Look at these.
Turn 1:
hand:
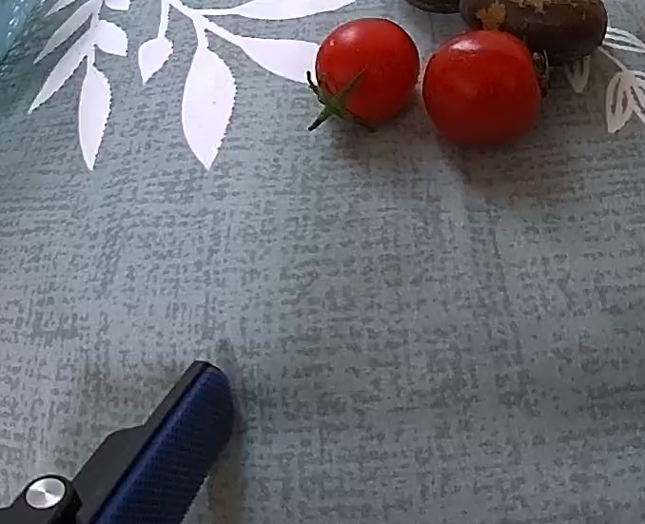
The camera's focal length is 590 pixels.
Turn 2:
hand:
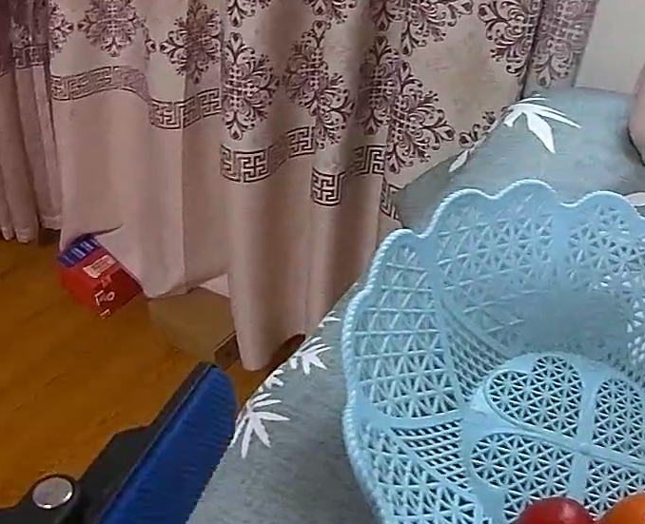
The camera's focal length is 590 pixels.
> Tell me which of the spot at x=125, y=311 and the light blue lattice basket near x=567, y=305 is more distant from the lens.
spot at x=125, y=311
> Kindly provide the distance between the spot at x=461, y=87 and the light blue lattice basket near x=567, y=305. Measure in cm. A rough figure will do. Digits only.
45
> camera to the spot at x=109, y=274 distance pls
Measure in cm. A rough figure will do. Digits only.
124
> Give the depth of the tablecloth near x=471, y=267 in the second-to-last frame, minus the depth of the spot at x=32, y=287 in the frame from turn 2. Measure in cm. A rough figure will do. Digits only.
-119
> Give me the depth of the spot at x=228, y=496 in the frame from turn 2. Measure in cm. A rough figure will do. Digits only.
21
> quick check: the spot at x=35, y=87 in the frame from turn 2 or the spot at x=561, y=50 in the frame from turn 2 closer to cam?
spot at x=561, y=50 in the frame from turn 2
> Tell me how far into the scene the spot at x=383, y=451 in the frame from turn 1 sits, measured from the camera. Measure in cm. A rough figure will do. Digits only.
11
